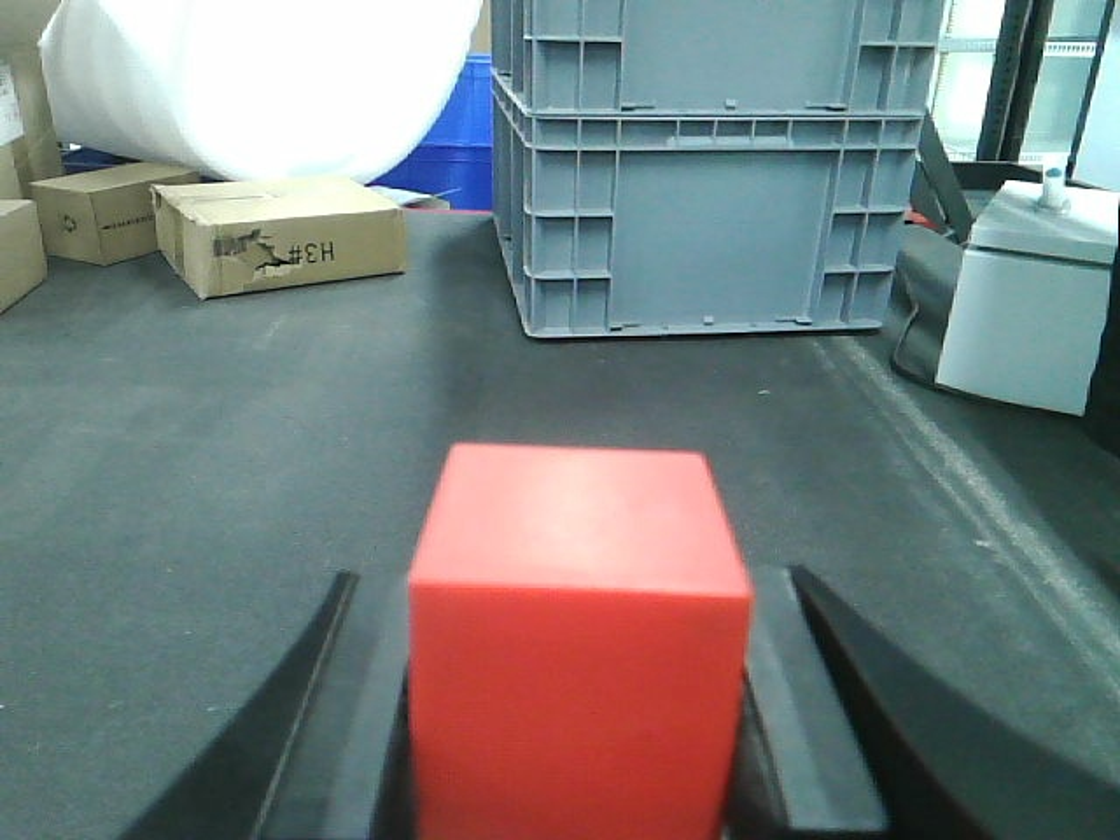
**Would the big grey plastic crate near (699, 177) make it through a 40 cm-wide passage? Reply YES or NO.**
YES

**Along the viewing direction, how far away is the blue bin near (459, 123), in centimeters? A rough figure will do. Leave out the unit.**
158

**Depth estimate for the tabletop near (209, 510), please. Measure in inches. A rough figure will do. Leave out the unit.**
23

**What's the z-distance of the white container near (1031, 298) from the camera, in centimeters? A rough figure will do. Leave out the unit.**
72

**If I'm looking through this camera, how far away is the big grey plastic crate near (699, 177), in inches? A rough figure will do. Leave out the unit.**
33

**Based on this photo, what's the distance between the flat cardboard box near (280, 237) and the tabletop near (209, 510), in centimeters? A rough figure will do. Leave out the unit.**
49

